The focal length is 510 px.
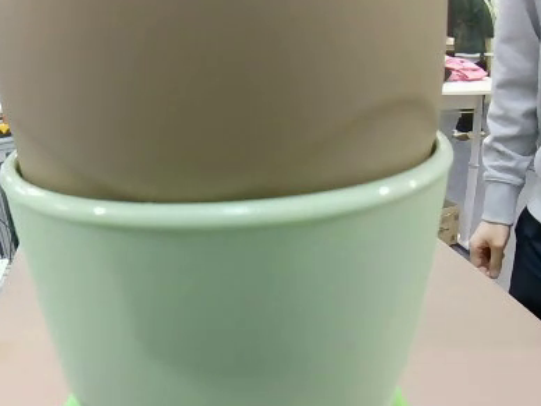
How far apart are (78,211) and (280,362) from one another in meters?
0.035

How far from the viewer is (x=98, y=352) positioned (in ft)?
0.233

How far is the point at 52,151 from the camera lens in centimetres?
6.1

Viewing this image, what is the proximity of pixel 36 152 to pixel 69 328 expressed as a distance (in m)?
0.029

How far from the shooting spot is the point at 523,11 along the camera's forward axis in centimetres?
65.7

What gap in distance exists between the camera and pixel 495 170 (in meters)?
0.797

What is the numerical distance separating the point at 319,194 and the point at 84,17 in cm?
3.5

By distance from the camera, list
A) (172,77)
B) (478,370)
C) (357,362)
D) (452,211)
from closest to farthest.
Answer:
(172,77), (357,362), (478,370), (452,211)

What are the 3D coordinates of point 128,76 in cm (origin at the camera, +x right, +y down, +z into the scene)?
(-1.6, -1.5, 5.5)

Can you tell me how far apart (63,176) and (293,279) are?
33 millimetres

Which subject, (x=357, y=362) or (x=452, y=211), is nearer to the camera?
(x=357, y=362)

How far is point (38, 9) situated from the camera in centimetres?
5.3

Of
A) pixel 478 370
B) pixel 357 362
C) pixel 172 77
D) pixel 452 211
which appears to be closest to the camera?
pixel 172 77

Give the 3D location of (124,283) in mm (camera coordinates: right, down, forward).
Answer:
(-19, 11, 63)

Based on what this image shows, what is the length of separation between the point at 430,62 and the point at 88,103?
46 millimetres

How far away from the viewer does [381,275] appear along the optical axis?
6.9 centimetres

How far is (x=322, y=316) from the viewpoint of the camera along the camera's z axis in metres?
0.067

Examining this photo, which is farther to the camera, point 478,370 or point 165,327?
point 478,370

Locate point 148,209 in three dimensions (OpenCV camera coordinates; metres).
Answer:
(-0.015, 0.001, 0.059)

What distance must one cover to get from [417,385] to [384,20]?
428mm

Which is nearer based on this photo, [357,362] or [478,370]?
[357,362]

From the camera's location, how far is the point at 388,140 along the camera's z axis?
6.5 centimetres

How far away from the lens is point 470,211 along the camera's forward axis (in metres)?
2.633
